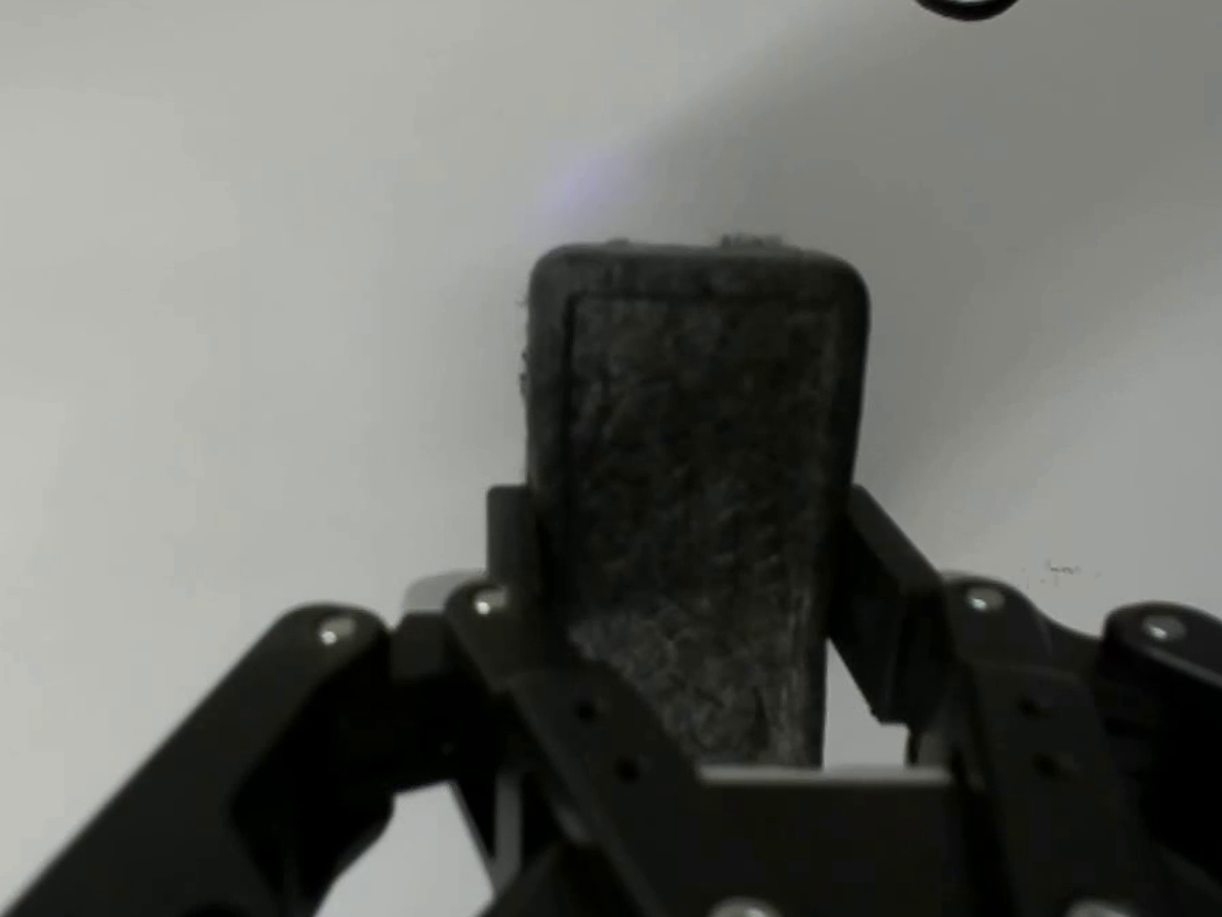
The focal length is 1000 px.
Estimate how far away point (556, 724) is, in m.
0.094
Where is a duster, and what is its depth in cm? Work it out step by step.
Pixel: (702, 418)
Opposite edges: (528, 485), (838, 510)
Span in pixels = √((838 - 528)² + (510 - 485)²) = 311 px
Actual span ≈ 4.6 cm
Depth = focal length · actual span / span in pixels = 1000 · 4.6 / 311 = 14.8 cm
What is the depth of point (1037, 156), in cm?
24.7
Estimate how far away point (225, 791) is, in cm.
9.1
